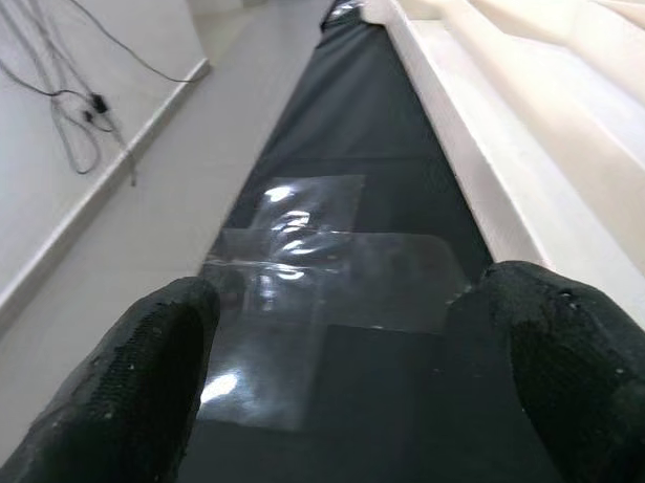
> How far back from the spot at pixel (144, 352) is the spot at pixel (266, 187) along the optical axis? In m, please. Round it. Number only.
0.19
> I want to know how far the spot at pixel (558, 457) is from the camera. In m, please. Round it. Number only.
0.07
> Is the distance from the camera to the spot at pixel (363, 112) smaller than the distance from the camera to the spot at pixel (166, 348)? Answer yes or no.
no
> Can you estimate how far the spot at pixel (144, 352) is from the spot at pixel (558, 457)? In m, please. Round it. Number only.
0.07
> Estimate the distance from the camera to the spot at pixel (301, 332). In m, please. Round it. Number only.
0.18
